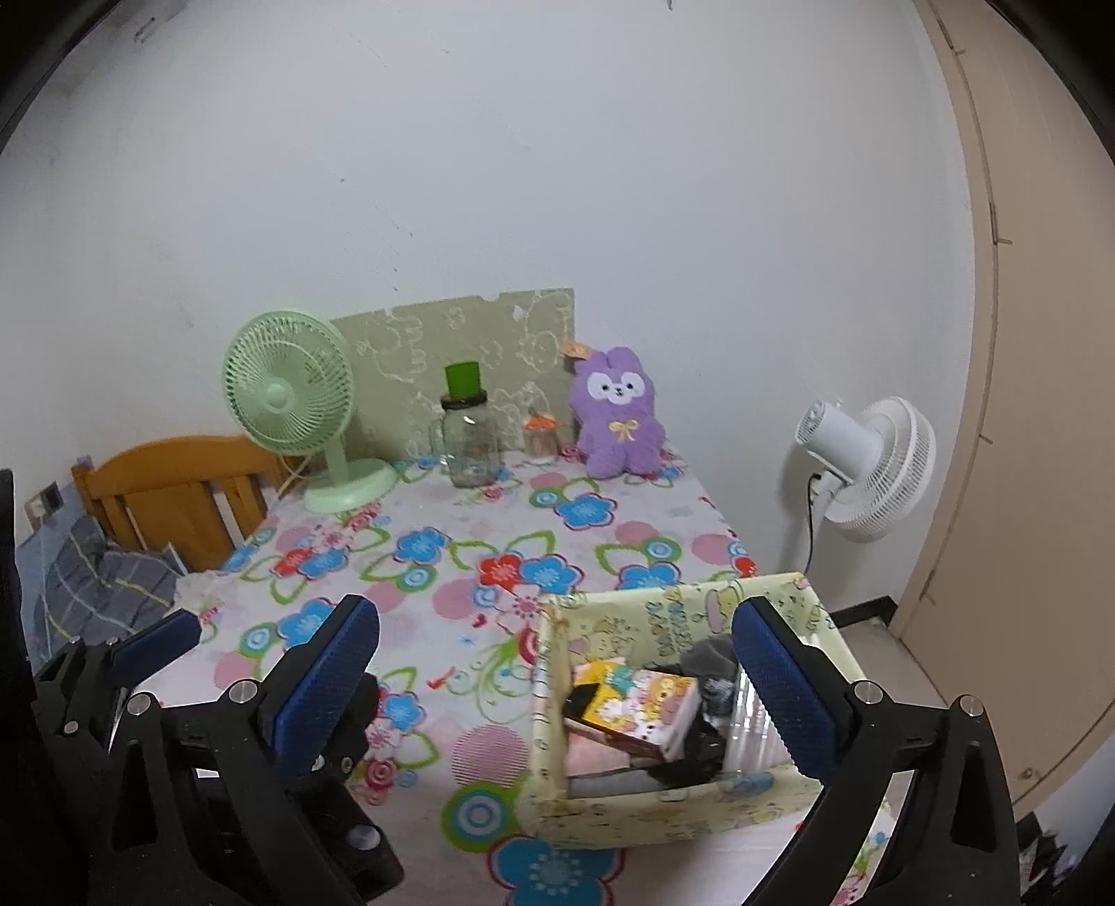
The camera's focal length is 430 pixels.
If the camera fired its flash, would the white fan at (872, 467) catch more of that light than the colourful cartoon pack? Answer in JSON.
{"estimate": "no"}
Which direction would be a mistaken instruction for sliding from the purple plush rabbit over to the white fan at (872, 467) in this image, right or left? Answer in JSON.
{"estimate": "left"}
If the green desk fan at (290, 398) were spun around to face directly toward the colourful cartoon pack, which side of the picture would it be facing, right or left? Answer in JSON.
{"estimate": "right"}
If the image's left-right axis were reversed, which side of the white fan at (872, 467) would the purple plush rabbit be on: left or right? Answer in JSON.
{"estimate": "right"}
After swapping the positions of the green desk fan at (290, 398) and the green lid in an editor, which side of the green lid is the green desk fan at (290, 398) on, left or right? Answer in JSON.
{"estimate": "right"}
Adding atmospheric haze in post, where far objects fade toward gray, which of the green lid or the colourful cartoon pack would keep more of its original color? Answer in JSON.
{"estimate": "the colourful cartoon pack"}
